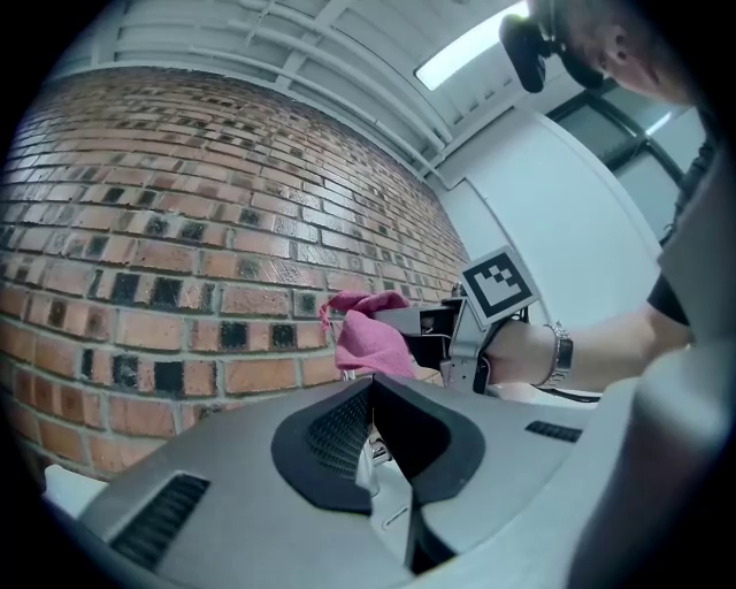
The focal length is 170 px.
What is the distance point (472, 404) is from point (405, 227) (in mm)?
778

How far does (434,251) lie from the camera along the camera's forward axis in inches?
34.00

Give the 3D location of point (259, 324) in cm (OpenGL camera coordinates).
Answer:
(-18.1, -5.3, -25.4)

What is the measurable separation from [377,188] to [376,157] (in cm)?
45.9

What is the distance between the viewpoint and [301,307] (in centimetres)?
31.4

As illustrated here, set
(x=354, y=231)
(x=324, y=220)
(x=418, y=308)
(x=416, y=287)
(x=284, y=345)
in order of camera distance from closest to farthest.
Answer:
(x=418, y=308) < (x=284, y=345) < (x=324, y=220) < (x=354, y=231) < (x=416, y=287)

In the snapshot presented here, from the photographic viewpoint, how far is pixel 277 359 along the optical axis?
252 mm

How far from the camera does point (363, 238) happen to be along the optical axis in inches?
20.46

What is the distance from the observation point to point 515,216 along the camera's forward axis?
109.8cm

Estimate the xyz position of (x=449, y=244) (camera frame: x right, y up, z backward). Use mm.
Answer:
(546, 333, -1119)

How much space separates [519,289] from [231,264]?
40.2 centimetres

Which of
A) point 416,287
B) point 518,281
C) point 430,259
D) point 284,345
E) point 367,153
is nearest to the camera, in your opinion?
point 518,281

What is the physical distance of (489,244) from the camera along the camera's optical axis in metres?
1.275

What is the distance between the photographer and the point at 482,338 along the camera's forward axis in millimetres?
141

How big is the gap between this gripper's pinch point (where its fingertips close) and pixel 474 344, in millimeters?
95

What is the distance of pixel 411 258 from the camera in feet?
2.179

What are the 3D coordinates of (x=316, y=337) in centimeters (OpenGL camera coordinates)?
(-9.9, -8.5, -31.1)

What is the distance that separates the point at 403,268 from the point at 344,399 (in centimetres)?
55.2

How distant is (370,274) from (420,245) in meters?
0.415

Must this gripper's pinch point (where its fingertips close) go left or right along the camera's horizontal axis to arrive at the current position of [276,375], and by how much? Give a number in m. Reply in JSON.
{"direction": "left", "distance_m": 0.156}

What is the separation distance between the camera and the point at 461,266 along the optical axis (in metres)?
1.119

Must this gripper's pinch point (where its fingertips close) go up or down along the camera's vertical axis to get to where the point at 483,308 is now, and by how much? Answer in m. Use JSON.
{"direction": "up", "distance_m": 0.038}

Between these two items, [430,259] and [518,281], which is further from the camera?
[430,259]

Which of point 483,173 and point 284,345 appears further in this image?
point 483,173

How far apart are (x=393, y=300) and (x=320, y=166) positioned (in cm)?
59.8

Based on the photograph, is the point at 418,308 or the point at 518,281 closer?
the point at 518,281

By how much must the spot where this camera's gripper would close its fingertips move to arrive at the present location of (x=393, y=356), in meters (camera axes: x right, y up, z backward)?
(0.014, -0.005, -0.043)
